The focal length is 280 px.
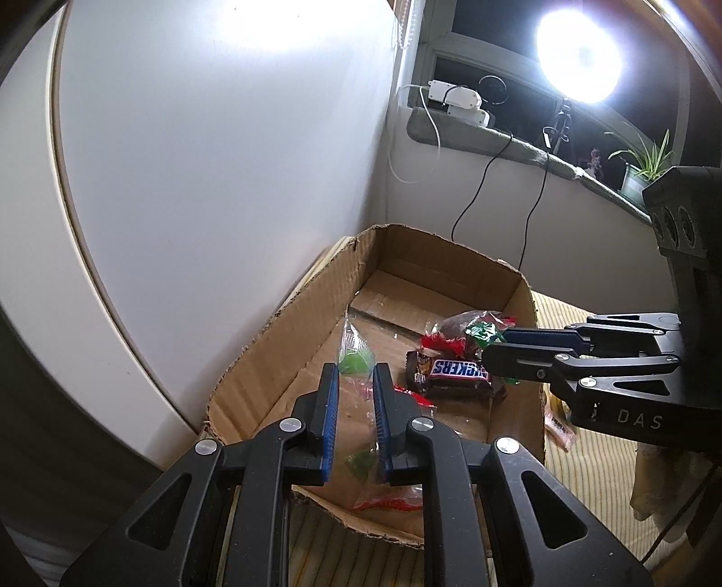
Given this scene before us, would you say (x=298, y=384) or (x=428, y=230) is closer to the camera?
(x=298, y=384)

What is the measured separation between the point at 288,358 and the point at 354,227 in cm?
40.5

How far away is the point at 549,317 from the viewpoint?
302mm

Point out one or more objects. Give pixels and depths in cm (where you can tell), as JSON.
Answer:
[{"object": "green wrapped candy", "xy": [485, 331]}, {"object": "open cardboard box", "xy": [289, 311], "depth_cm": 17.2}, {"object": "bright lamp", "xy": [577, 58]}]

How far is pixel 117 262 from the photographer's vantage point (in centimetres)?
8.3

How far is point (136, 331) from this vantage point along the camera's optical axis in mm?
103

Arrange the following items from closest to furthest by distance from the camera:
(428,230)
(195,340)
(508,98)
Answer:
(195,340) → (428,230) → (508,98)

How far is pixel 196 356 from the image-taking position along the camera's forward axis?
0.528 ft

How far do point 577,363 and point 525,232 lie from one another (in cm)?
61.4

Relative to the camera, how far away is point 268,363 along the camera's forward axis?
16.1 centimetres

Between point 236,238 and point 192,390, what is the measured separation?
11.0 centimetres

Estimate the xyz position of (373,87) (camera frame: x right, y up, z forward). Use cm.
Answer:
(2.9, 35.2, 36.3)

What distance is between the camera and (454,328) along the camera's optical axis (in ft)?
0.689

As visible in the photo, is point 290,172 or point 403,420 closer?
point 403,420

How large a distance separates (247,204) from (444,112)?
1.768ft

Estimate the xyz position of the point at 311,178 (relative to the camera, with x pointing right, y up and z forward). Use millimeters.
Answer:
(-46, 127, 269)

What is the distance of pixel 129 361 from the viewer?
9.4cm

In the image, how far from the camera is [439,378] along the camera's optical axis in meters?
0.194
